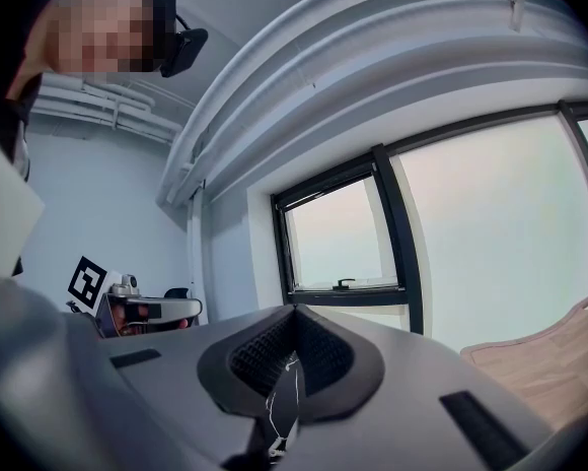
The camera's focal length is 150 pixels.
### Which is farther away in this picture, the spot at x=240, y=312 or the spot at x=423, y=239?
The spot at x=240, y=312

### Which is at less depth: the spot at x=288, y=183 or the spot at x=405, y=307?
The spot at x=405, y=307

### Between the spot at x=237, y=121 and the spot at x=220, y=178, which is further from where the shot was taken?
The spot at x=220, y=178

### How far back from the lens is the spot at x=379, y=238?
Approx. 892mm

